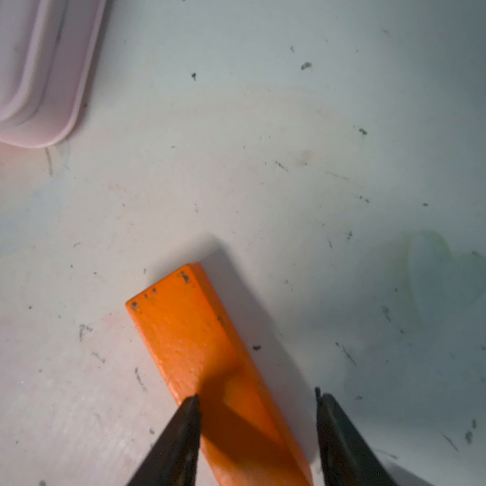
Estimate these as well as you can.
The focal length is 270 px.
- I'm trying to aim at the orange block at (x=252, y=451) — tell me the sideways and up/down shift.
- About 0.0 centimetres to the left and 1.0 centimetres down.
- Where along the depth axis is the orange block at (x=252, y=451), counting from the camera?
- 9.2 centimetres or so.
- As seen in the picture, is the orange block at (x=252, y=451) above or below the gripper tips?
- The orange block at (x=252, y=451) appears below the gripper tips in the picture.
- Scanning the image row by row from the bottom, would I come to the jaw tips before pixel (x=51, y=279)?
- Yes.
